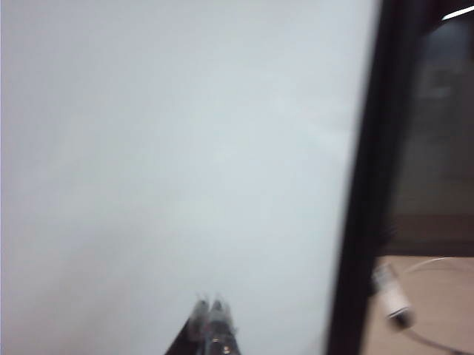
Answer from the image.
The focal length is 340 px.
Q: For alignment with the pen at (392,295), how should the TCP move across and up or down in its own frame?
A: Right 5.6 in, down 6.7 in
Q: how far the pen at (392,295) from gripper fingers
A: 10.4 in
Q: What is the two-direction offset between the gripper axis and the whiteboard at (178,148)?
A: Left 2.1 in, down 2.4 in
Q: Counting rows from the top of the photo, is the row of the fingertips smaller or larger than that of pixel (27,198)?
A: Larger
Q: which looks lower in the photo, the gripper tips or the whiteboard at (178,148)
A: The gripper tips
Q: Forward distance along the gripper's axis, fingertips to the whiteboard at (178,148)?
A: 8.6 in
